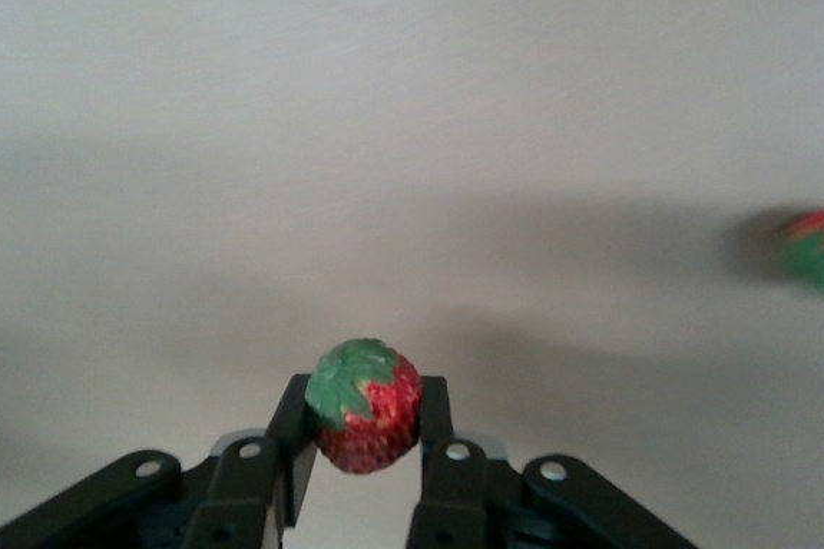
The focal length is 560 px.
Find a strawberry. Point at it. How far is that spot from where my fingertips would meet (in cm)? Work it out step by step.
Where the fingertips would meet: at (371, 409), depth ≈ 16.4 cm
Strawberry: at (364, 387), depth ≈ 13.7 cm
Forward = object depth - fingertip depth = 13.7 - 16.4 = -2.7 cm
Right of the fingertips ≈ 0.0 cm
Down from the fingertips ≈ -1.5 cm
Straight-line distance = √(forward² + right² + down²) = √((-2.7)² + 0.0² + (-1.5)²) = 3.1 cm
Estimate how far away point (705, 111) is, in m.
0.205
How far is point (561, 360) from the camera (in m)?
0.230
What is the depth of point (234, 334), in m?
0.250
